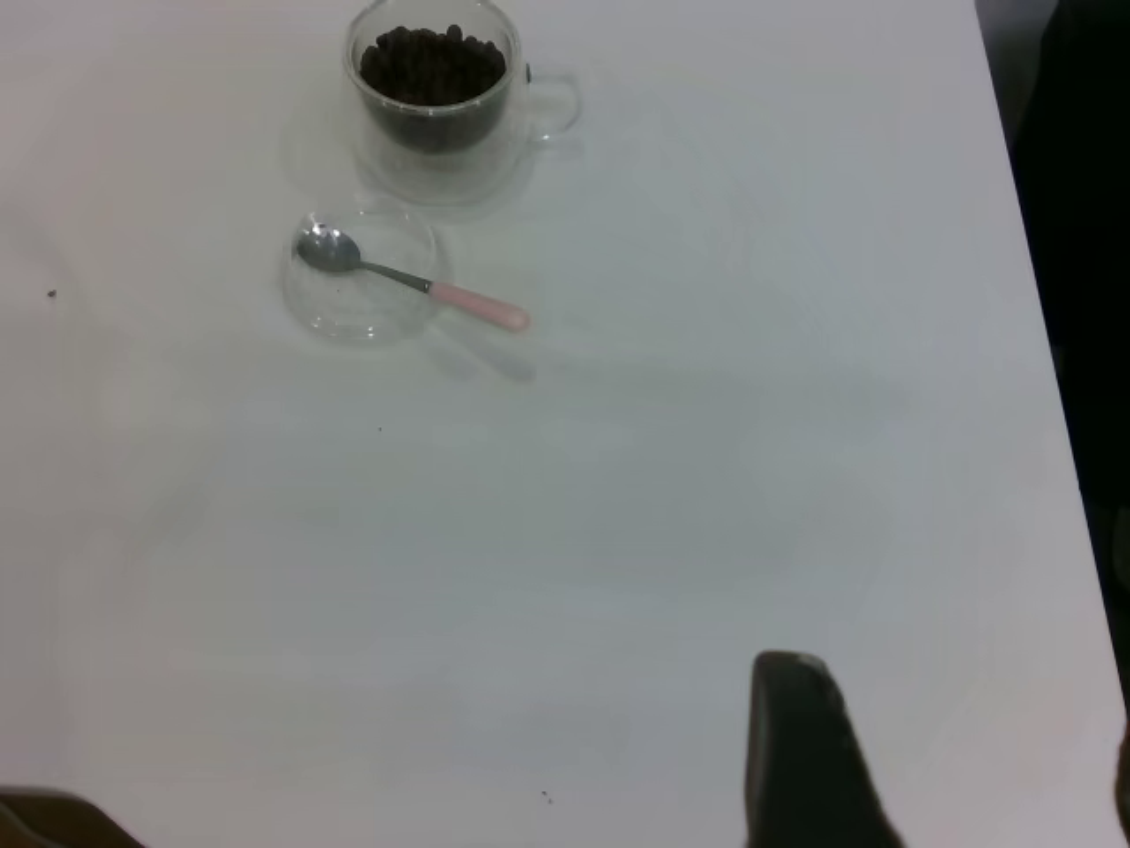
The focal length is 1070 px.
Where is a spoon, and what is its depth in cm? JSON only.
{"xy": [323, 246], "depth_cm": 55.9}
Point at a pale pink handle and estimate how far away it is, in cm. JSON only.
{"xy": [484, 308], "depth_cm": 54.0}
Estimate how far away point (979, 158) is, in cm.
61.1
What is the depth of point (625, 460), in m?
0.51
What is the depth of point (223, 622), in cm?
46.6
